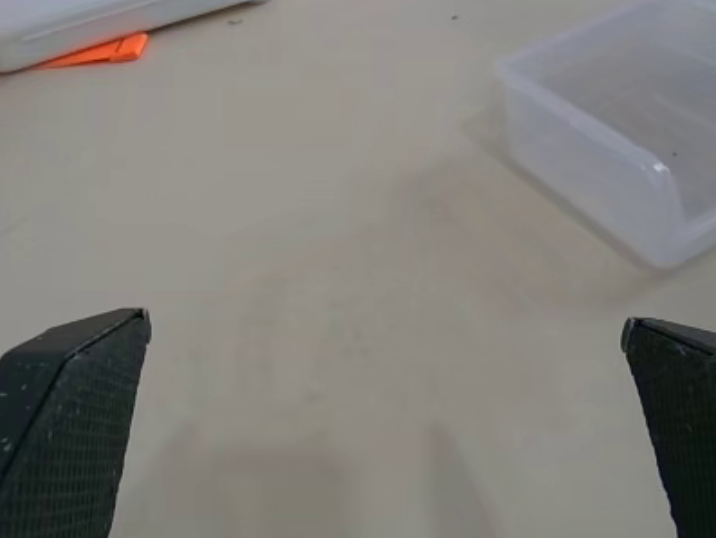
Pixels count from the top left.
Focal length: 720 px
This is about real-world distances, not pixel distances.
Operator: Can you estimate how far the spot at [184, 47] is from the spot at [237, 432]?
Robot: 29.6 centimeters.
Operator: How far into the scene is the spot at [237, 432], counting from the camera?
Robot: 23.0 centimeters.
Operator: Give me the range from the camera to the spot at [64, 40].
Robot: 42.7 centimeters.
